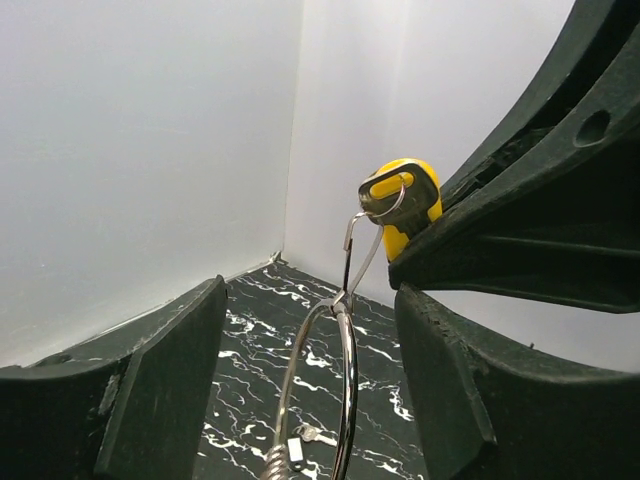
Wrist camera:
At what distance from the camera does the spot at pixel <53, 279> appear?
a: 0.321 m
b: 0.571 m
b
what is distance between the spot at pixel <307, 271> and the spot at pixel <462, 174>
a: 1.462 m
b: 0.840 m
b
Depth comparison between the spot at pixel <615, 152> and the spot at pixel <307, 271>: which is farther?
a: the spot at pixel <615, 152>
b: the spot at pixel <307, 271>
b
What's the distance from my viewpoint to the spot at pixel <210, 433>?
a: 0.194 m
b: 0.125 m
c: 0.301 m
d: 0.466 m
d
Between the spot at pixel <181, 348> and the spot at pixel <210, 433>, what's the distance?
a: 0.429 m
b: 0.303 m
a
